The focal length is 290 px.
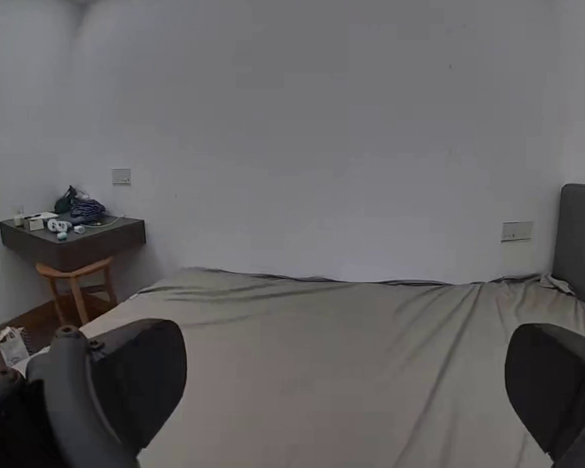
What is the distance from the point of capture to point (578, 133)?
0.810m

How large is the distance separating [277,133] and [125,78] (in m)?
1.105

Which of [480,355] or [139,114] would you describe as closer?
[480,355]

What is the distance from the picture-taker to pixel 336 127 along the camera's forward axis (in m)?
1.200

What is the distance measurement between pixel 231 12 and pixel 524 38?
1545mm

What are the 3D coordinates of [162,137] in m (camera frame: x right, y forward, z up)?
(-0.734, 1.433, 0.492)

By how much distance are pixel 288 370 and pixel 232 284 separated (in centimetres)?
64.7

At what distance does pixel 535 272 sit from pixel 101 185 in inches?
102.38

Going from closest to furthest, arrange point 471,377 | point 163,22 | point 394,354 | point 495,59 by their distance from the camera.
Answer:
point 471,377 → point 394,354 → point 495,59 → point 163,22

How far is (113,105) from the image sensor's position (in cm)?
148.5

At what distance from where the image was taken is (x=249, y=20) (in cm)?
117.2

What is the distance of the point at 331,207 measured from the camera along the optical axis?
129.2 cm

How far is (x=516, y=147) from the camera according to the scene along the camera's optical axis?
1.004 m

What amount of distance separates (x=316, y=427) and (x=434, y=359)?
404mm

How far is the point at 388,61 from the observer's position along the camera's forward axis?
1.067 m

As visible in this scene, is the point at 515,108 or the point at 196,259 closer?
the point at 515,108

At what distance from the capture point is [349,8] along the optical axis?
3.420 feet

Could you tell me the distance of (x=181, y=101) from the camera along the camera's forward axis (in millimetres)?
1360

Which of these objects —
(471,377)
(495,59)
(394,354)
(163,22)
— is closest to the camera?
(471,377)

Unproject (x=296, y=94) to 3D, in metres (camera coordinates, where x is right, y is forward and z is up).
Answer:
(-0.001, 1.209, 0.631)

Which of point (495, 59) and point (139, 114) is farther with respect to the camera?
point (139, 114)

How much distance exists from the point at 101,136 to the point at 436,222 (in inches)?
79.82

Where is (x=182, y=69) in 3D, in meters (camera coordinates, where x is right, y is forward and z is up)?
(-0.638, 1.319, 0.847)
